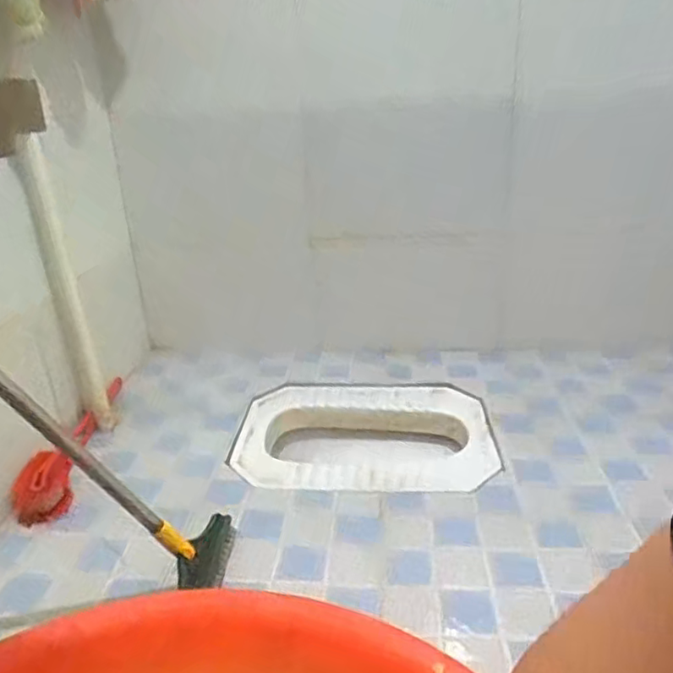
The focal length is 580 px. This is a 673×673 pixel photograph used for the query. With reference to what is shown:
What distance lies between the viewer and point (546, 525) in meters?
0.914

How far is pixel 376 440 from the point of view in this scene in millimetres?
1267

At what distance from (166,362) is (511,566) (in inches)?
37.56

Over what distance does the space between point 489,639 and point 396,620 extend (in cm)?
11.6

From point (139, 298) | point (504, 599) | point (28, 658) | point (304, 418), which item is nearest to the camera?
point (28, 658)

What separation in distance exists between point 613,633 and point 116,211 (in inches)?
52.32

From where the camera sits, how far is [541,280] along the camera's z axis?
1308 millimetres

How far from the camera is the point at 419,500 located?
97.5 cm

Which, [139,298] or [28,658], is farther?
[139,298]

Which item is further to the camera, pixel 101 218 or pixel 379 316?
pixel 379 316

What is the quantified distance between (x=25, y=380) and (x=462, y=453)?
2.724 feet

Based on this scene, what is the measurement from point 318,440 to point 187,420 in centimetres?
28.6

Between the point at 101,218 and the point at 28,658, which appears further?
the point at 101,218

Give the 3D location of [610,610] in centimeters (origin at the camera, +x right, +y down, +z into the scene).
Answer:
(11.6, 11.6, 24.8)

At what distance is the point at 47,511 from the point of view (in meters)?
0.940

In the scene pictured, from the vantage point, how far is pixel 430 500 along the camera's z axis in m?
0.973

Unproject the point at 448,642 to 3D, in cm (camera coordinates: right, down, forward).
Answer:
(13.9, 38.1, 72.4)

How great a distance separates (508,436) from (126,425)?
770mm

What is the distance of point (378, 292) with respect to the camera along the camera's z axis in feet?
4.655

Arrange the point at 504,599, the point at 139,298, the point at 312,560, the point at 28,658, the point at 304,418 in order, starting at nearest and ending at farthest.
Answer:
the point at 28,658
the point at 504,599
the point at 312,560
the point at 304,418
the point at 139,298

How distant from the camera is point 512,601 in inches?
30.24

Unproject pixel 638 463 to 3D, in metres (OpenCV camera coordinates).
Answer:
(0.522, 0.220, 1.007)

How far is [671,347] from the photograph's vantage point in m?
1.331
